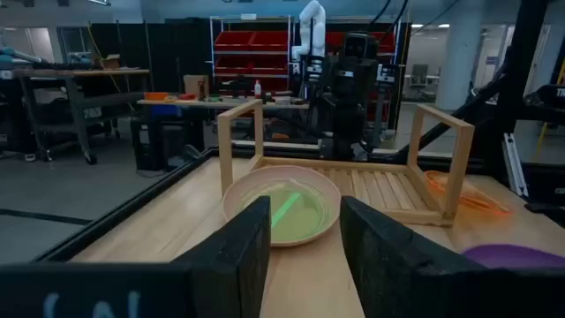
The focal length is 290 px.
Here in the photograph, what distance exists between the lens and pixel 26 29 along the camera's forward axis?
4103 mm

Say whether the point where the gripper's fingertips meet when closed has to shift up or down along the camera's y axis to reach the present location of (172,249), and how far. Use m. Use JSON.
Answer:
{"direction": "down", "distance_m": 0.105}

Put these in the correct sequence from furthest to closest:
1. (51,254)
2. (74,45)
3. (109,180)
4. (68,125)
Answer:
(74,45) > (68,125) > (109,180) > (51,254)

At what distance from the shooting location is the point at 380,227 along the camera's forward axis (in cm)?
7.8

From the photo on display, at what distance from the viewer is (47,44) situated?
13.654 ft

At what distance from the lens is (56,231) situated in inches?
78.00

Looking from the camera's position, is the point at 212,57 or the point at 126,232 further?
the point at 212,57

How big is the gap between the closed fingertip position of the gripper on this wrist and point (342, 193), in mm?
470

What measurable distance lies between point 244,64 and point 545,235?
3.355 metres

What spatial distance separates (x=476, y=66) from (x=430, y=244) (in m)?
4.692

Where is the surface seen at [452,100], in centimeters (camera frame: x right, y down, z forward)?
(228.0, -83.9, 385.5)

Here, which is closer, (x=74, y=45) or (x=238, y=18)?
(x=238, y=18)

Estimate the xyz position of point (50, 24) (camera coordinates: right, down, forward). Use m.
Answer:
(-3.369, -1.982, 4.072)

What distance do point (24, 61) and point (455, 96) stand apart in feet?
17.733

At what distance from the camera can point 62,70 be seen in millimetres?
3349

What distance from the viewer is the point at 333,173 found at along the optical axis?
675 millimetres

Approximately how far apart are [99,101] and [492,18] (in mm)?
5005

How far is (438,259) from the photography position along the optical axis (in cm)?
6.1

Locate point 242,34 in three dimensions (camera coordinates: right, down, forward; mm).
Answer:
(-497, -1501, 3341)

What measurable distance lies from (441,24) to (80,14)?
4926mm

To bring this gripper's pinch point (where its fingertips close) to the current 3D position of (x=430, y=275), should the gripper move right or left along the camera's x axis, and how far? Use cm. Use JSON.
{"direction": "right", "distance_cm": 1.8}

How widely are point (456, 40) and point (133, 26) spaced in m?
4.303

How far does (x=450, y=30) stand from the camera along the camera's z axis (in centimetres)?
369.1

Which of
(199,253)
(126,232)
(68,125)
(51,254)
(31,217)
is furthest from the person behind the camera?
(68,125)

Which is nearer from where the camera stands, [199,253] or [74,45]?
[199,253]

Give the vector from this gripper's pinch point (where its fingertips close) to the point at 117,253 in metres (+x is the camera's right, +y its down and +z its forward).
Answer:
(-0.241, 0.108, 0.282)

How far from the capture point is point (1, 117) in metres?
3.372
